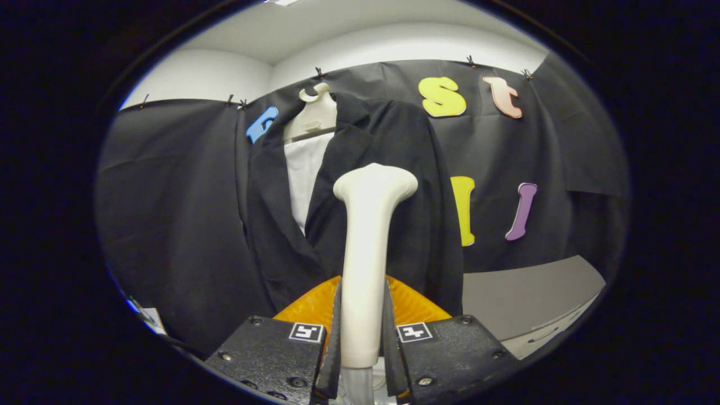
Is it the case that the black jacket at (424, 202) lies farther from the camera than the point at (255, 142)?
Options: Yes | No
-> No
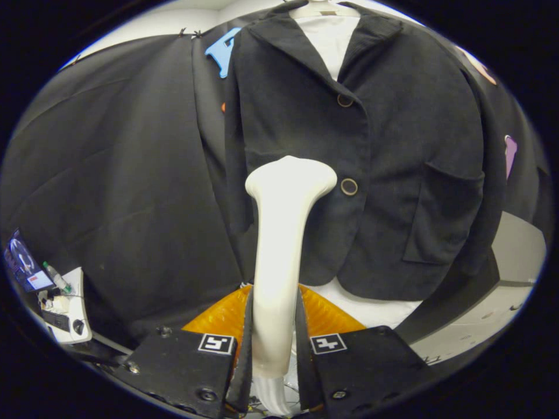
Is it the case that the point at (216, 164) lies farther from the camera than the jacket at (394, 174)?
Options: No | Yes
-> Yes
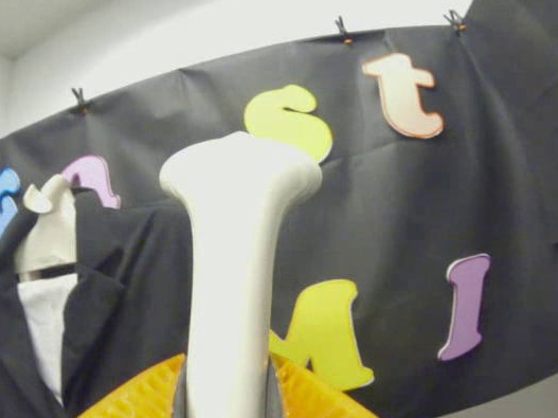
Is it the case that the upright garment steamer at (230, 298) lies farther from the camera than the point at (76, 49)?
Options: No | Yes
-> No
